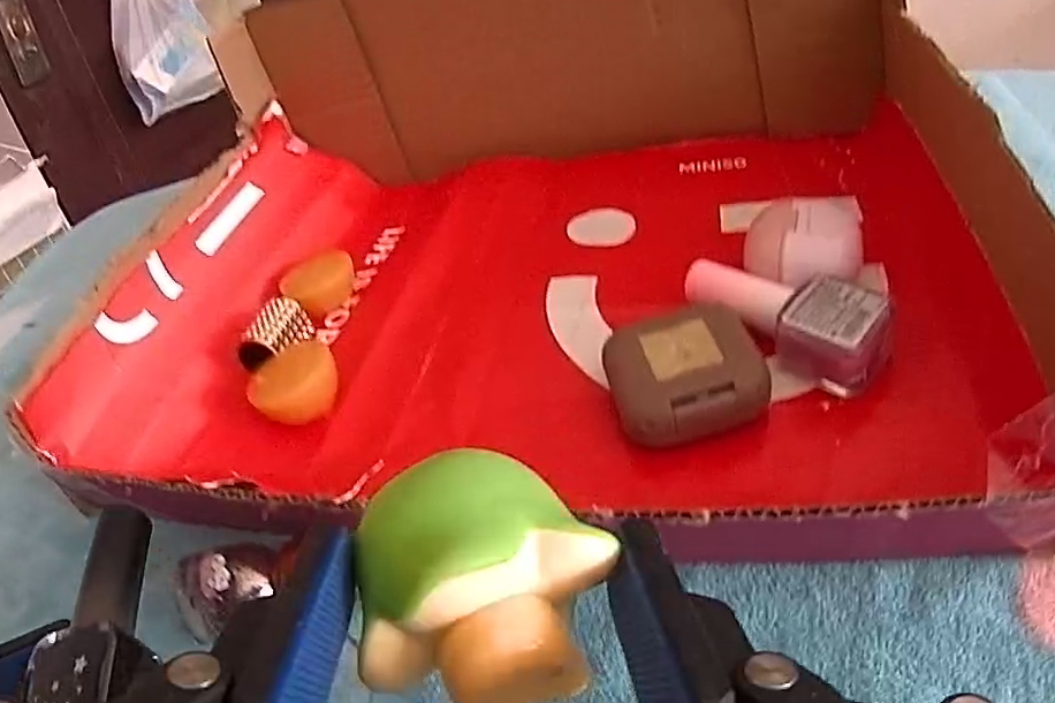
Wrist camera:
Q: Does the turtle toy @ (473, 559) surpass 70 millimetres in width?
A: no
